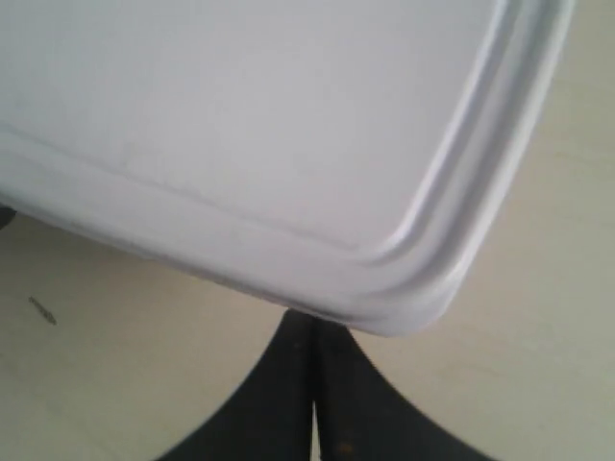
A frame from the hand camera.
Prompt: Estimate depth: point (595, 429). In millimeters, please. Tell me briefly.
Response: From where the picture was taken, point (595, 429) is about 150 millimeters away.

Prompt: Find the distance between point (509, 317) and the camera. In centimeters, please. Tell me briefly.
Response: The distance from the camera to point (509, 317) is 16 centimeters.

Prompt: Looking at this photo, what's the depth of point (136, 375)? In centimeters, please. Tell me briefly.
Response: Point (136, 375) is at a depth of 16 centimeters.

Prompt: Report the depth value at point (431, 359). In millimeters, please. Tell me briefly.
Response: Point (431, 359) appears at a camera distance of 156 millimeters.

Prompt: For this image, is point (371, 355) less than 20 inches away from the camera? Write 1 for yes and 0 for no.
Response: 1

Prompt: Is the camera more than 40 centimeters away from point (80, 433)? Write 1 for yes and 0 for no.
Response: 0

